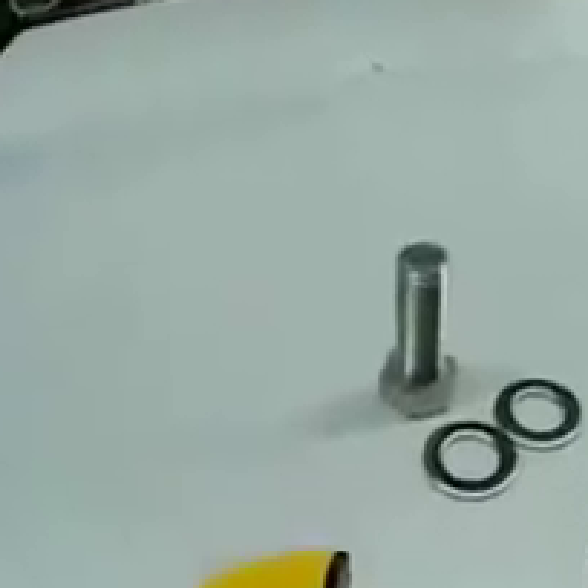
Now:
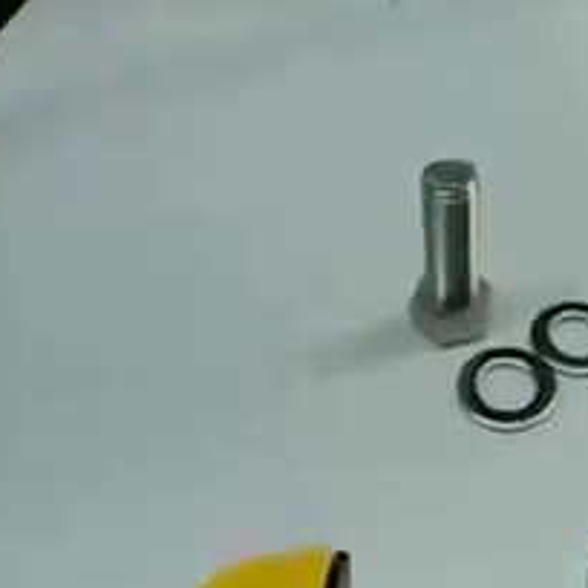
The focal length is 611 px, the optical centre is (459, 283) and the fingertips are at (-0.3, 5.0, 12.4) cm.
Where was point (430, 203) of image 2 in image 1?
[403, 284]
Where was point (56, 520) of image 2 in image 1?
[30, 555]
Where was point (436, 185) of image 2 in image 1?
[409, 268]
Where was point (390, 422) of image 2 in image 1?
[358, 487]
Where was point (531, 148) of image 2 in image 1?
[500, 229]
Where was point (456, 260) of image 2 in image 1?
[426, 338]
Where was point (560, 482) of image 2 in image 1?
[521, 549]
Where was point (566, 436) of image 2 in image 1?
[527, 505]
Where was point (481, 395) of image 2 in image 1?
[446, 465]
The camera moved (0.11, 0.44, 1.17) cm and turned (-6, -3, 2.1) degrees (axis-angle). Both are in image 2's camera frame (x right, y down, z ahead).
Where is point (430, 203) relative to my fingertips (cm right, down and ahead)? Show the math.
Match in image 1: (403, 284)
Lens distortion: small
Corrected for the turn = (403, 284) rotated by (6, 3, -2.1) degrees = (434, 221)
Parallax in y = 221 - 203 = 18 px
Pixels from centre = 221 - 283 = -62 px
Depth = (focal length * move down - pixels from centre * move ahead) / parallax = (611 * 0.44 - (-62) * 1.17) / 18 = (268.84 - (-72.54)) / 18 = 341.38 / 18 = 19.0 cm
Right of the camera = (x - centre x) * depth / focal length = (430 - 459) * 19.0 / 611 = -0.9 cm
Down from the camera = (y - centre y) * depth / focal length = (203 - 283) * 19.0 / 611 = -2.5 cm
Offset = (right, down, depth) - fingertips = (-0.9, -2.5, 19.0) - (-0.3, 5.0, 12.4) = (-0.6, -7.5, 6.6) cm
Would the fingertips close on that exact spot? no
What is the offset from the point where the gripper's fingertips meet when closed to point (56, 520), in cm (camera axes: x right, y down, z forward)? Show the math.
Match in image 1: (30, 555)
Lens distortion: too large to triangulate
Depth by eye: about 17.1 cm
Right of the camera: about -14.4 cm
Down from the camera: about 8.5 cm
Offset = (right, down, depth) - fingertips = (-14.4, 8.5, 17.1) - (-0.3, 5.0, 12.4) = (-14.1, 3.5, 4.7) cm
Would the fingertips close on that exact spot? no
